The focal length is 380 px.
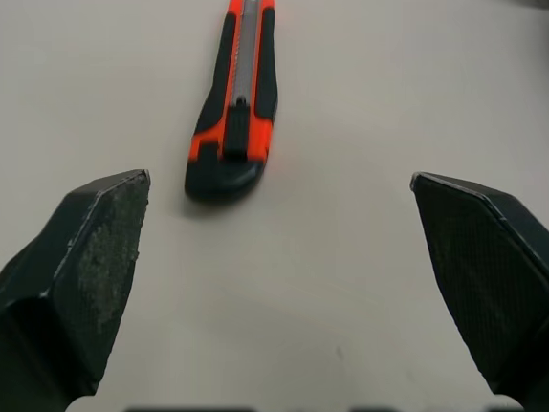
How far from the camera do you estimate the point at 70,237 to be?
6.0 cm

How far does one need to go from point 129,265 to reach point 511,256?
0.07 meters

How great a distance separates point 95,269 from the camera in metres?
0.07

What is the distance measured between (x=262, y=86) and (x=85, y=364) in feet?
0.54

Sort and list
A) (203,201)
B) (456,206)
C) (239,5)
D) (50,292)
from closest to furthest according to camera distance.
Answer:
(50,292) → (456,206) → (203,201) → (239,5)

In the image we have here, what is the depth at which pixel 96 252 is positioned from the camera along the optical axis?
0.07 metres

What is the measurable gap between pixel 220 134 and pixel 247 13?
0.318 ft

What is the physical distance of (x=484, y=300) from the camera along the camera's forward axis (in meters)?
0.07

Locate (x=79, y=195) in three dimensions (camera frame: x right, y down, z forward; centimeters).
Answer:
(-3.7, -0.2, 7.0)

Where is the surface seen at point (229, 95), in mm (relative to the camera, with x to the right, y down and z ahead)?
(-24, -58, 195)

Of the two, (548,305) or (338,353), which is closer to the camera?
(548,305)

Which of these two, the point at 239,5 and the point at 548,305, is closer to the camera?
the point at 548,305

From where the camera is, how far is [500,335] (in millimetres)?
67

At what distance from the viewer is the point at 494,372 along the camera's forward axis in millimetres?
69

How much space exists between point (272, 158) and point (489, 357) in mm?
133

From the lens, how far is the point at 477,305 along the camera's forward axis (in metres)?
0.07

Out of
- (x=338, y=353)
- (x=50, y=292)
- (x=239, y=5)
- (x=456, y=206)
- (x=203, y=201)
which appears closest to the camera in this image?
(x=50, y=292)

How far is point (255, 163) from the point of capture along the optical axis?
0.17 meters

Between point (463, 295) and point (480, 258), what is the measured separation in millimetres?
10

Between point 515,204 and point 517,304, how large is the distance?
0.02 m

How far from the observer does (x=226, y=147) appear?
17.5 centimetres

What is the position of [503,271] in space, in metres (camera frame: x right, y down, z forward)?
(0.040, 0.011, 0.066)

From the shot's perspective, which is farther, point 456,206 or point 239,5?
point 239,5
